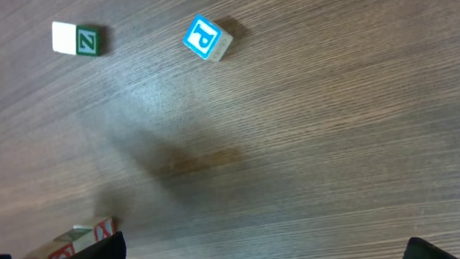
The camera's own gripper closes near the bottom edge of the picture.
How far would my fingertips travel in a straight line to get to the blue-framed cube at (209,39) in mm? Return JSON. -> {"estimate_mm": 216}
